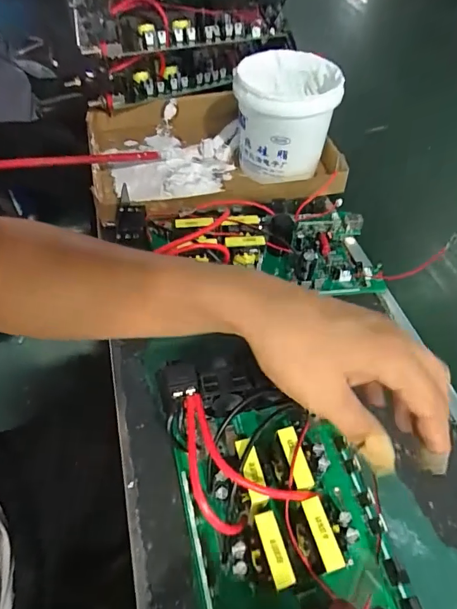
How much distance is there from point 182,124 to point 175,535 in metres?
0.566

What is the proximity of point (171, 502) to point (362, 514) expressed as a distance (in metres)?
0.138

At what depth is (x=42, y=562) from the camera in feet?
1.638

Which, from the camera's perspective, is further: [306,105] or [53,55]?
[53,55]

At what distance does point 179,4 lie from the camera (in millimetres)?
582

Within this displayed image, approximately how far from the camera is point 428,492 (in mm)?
314

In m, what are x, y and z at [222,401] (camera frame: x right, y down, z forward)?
(-0.005, 0.075, 0.324)

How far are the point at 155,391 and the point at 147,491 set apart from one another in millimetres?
83

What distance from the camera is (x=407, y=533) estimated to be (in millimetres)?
297

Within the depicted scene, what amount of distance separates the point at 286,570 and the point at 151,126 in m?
0.587

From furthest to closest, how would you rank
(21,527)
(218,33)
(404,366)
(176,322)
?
(218,33) → (21,527) → (176,322) → (404,366)

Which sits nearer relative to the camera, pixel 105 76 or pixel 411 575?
pixel 411 575

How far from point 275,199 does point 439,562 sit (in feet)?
1.229

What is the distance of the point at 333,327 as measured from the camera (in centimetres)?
22.2

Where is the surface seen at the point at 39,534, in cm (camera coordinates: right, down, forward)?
(-23.7, 28.9, 52.5)

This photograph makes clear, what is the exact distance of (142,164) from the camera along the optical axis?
22.15 inches

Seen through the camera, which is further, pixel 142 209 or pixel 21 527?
pixel 21 527

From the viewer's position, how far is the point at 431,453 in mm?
239

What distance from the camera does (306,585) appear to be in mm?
273

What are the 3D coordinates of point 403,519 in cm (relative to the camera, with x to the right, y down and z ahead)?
(12.6, 15.5, 30.2)

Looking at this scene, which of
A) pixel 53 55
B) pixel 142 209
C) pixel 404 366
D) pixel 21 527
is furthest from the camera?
pixel 53 55

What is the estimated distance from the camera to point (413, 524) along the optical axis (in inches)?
11.86

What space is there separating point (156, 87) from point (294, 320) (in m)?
0.526
